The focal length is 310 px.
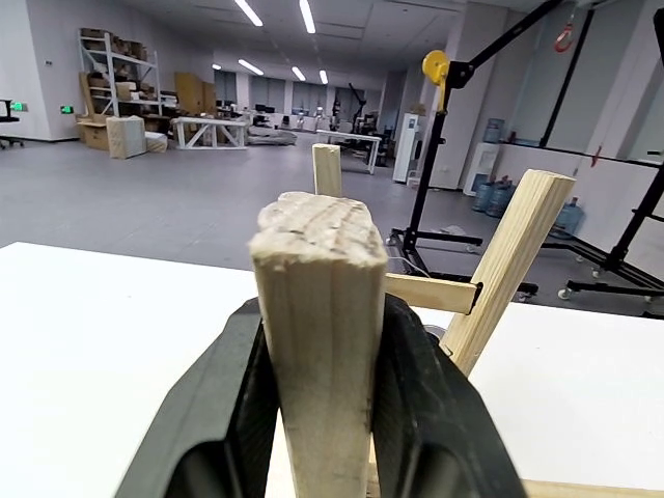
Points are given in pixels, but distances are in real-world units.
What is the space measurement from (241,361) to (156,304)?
42.2 centimetres

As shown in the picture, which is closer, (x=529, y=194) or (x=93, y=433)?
(x=529, y=194)

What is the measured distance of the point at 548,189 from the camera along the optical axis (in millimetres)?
155

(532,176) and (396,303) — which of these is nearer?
(396,303)

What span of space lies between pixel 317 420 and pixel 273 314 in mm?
32

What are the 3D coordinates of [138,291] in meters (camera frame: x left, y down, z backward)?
(0.273, 0.027, -0.446)

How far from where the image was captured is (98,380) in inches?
12.02

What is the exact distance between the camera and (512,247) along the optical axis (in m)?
0.173

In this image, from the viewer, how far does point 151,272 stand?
494 millimetres

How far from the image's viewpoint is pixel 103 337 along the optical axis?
1.171 feet

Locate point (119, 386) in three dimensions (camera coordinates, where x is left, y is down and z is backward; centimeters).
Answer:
(20.3, 11.0, -30.2)

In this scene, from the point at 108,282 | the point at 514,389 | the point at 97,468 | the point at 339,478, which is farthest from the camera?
the point at 108,282

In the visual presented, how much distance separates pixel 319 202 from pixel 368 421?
5.5cm

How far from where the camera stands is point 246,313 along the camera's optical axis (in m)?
0.075

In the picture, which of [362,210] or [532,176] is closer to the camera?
[362,210]

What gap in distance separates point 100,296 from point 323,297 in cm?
47.9

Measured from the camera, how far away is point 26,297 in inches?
15.90

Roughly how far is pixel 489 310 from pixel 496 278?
21 mm

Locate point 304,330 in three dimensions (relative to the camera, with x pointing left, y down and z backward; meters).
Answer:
(0.006, 0.012, -0.063)

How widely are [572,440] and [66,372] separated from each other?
49.9cm

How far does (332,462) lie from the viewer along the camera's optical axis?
85 millimetres

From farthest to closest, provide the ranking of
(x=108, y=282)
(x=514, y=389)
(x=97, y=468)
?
(x=108, y=282) → (x=514, y=389) → (x=97, y=468)

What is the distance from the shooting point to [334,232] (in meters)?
0.064
